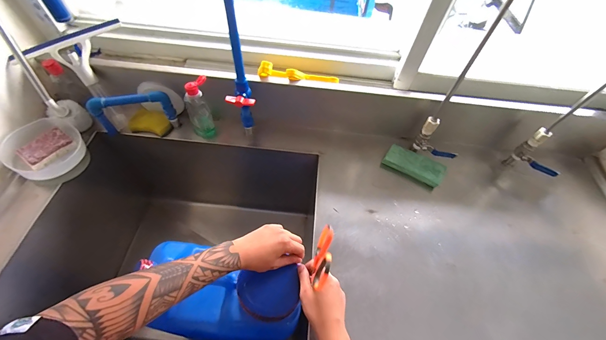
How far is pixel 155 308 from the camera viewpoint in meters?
0.360

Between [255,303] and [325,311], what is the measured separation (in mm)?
130

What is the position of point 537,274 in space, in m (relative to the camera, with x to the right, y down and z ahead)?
(0.532, 0.237, 0.615)

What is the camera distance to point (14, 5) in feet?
2.046

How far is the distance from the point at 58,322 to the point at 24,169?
470mm

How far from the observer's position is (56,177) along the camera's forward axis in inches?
23.63

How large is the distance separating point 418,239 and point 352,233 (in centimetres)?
14.8

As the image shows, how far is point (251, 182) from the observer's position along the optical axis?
988mm

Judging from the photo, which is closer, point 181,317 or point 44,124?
point 181,317

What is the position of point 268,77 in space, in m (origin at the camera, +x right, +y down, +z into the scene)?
(-0.083, -0.224, 0.653)

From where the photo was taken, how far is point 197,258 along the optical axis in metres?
0.416

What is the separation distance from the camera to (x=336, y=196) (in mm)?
659

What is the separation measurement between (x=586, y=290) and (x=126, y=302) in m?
0.884

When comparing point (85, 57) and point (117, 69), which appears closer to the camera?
point (85, 57)

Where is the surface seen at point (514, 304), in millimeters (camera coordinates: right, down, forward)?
(438, 279, 560)

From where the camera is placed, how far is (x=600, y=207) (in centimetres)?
67.8

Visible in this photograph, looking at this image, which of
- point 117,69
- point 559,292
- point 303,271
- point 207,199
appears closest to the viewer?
point 303,271

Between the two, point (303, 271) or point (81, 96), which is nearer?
point (303, 271)

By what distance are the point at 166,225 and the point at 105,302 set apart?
687mm

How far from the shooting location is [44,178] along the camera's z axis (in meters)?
0.583

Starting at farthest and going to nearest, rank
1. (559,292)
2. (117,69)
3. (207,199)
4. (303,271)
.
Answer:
(207,199) > (117,69) > (559,292) > (303,271)

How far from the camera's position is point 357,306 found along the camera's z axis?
0.536 metres
